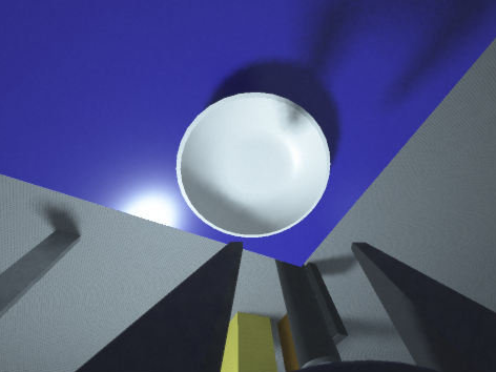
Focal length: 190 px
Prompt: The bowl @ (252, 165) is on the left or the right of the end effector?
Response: Left.

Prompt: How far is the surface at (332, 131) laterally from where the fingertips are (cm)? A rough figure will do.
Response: Right 4 centimetres.

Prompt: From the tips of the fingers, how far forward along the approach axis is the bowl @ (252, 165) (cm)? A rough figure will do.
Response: 8 centimetres.

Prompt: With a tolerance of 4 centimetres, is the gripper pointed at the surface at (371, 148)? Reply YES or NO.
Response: NO.

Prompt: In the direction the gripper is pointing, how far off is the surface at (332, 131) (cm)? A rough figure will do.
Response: 9 centimetres.

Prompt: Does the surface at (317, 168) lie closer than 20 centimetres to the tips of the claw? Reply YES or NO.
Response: YES.

